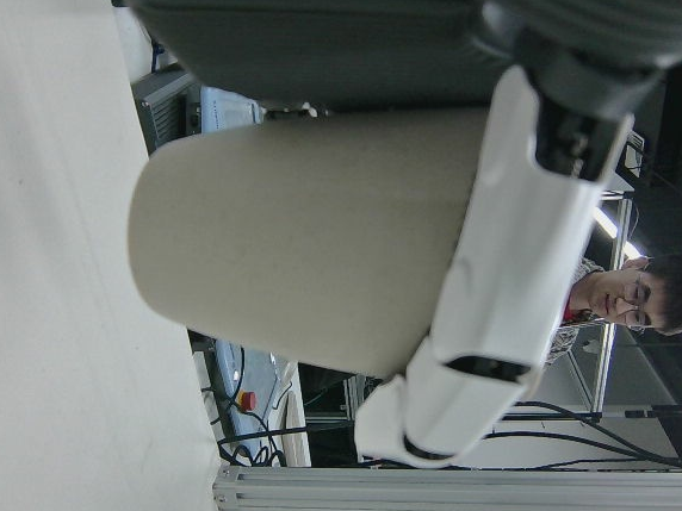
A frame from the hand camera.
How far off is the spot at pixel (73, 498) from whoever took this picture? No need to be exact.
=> 37 cm
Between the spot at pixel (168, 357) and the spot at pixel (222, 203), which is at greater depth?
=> the spot at pixel (168, 357)
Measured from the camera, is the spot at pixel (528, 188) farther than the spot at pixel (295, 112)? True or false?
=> false
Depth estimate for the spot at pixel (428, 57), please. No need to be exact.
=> 9 cm
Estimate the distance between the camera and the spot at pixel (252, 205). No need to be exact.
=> 12 cm
